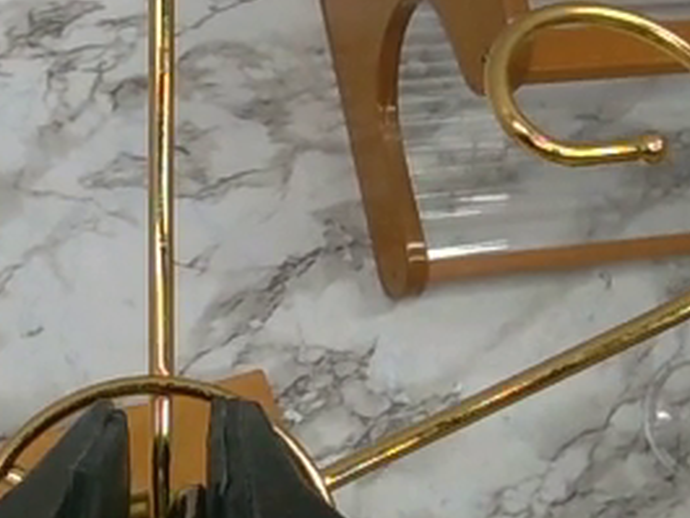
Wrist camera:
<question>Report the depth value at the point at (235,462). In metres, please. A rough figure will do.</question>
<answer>0.11 m</answer>
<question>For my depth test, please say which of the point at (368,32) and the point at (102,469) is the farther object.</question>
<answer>the point at (368,32)</answer>
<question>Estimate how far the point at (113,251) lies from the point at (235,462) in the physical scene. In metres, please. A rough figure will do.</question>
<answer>0.39 m</answer>
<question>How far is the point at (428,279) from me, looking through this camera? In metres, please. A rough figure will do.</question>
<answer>0.50 m</answer>
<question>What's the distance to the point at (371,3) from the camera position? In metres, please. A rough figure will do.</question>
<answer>0.49 m</answer>
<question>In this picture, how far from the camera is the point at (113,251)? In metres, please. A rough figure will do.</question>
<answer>0.49 m</answer>
